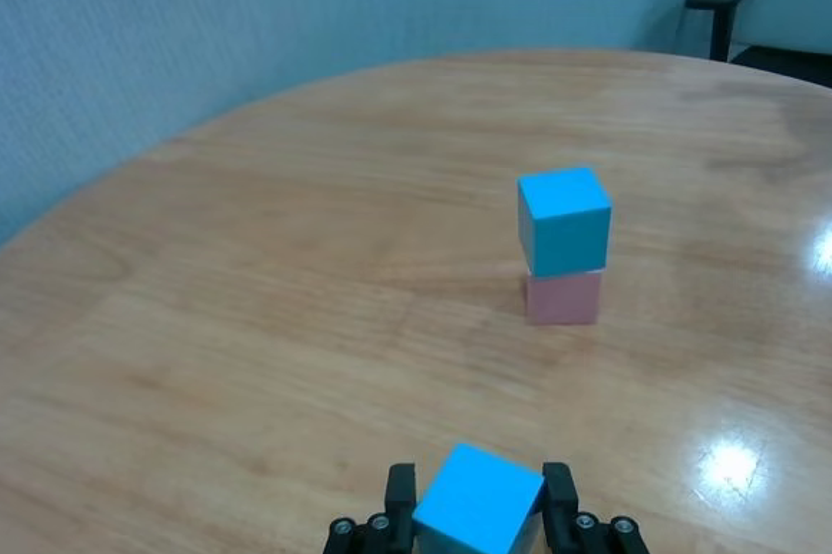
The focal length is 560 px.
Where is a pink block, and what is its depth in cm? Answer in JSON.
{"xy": [558, 299], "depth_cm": 24.1}
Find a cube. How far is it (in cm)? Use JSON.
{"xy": [476, 523], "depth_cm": 15.9}
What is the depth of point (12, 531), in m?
0.21
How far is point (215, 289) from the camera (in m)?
0.30
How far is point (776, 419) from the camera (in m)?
0.21
